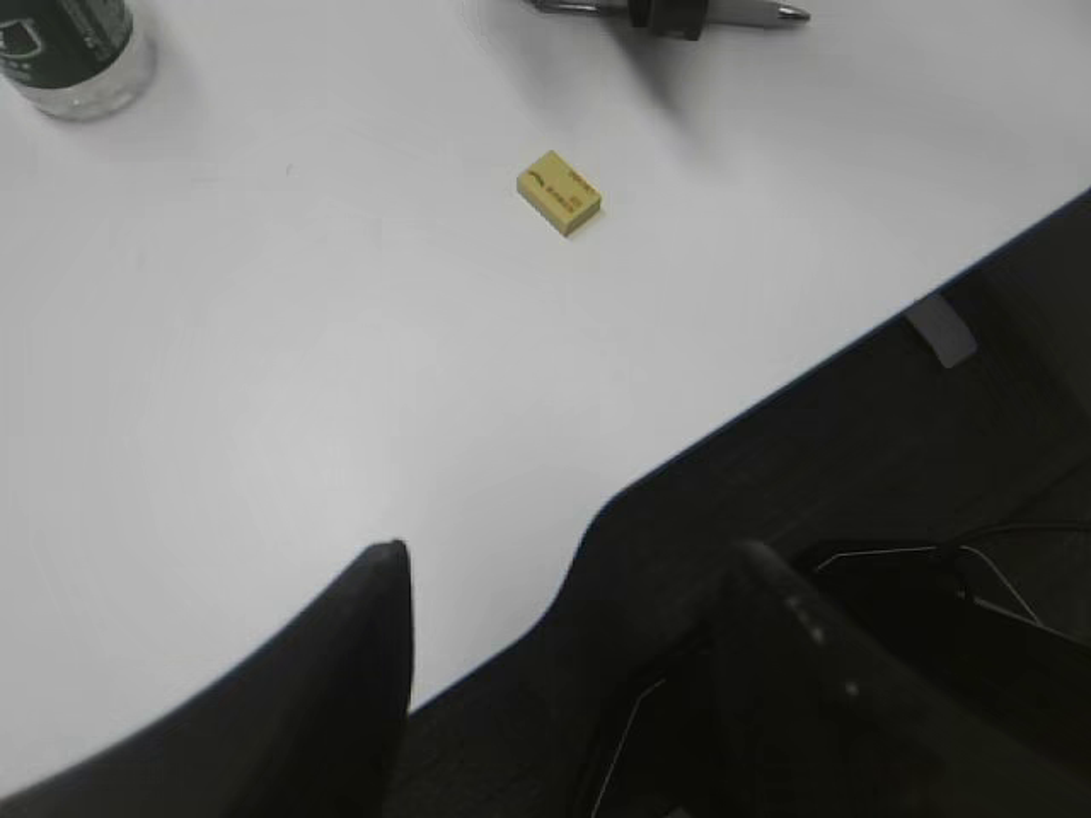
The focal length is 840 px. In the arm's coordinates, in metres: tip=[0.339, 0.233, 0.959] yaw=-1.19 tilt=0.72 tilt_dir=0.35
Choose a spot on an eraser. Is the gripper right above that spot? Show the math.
Eraser: pixel (551, 186)
Where the gripper would land: (531, 678)
Offset right in the picture ≈ 0.002 m
Offset up in the picture ≈ 0.189 m
Picture right, in the arm's axes = (cos(yaw), sin(yaw)) = (cos(-1.19), sin(-1.19)) = (0.372, -0.928)
Picture up, in the arm's axes = (-sin(yaw), cos(yaw)) = (0.928, 0.372)
Move = offset right · picture right + offset up · picture up = 0.002 · (0.372, -0.928) + 0.189 · (0.928, 0.372) = (0.176, 0.068) m
Goal = tip + move = (0.339, 0.233) + (0.176, 0.068) = (0.515, 0.301) m
Length of the move = √(0.176² + 0.068²) = 0.189 m
Lined up (within 0.02 m)? 0.189 ≥ 0.02, so no
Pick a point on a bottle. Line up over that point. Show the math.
Bottle: pixel (77, 58)
Where the gripper would land: (531, 678)
Offset right in the picture ≈ -0.187 m
Offset up in the picture ≈ 0.225 m
Picture right, in the arm's axes = (cos(yaw), sin(yaw)) = (cos(-1.19), sin(-1.19)) = (0.372, -0.928)
Picture up, in the arm's axes = (-sin(yaw), cos(yaw)) = (0.928, 0.372)
Move = offset right · picture right + offset up · picture up = -0.187 · (0.372, -0.928) + 0.225 · (0.928, 0.372) = (0.139, 0.257) m
Goal = tip + move = (0.339, 0.233) + (0.139, 0.257) = (0.478, 0.490) m
Length of the move = √(0.139² + 0.257²) = 0.292 m
Lined up before moving (within 0.02 m)? 0.292 ≥ 0.02, so no
